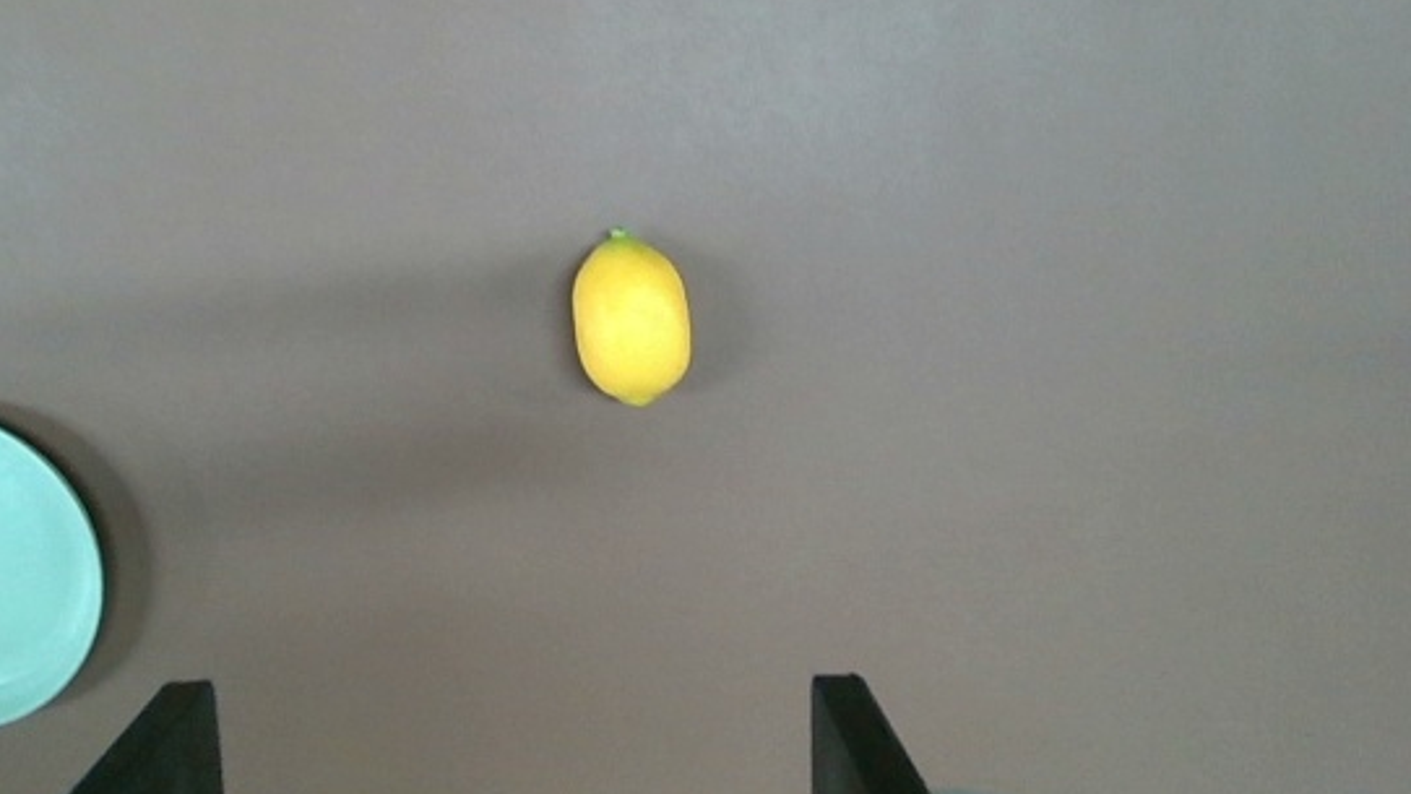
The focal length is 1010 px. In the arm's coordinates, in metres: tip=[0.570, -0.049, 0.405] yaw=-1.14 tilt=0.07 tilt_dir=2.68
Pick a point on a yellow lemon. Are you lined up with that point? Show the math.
Yellow lemon: pixel (633, 326)
Where the gripper would land: (593, 332)
Gap right in the picture: about 0.020 m
Gap up in the picture: about 0.003 m
Picture right, in the arm's axes = (cos(yaw), sin(yaw)) = (cos(-1.14), sin(-1.14)) = (0.418, -0.909)
Picture up, in the arm's axes = (-sin(yaw), cos(yaw)) = (0.909, 0.418)
Move = gap right * picture right + gap up * picture up = 0.020 * (0.418, -0.909) + 0.003 * (0.909, 0.418) = (0.011, -0.017) m
New position = tip + move = (0.570, -0.049) + (0.011, -0.017) = (0.581, -0.066) m
Distance to move = sqrt(0.011^2 + (-0.017)^2) = 0.02025 m
Lined up (within 0.02 m)? 0.02025 >= 0.02, so no
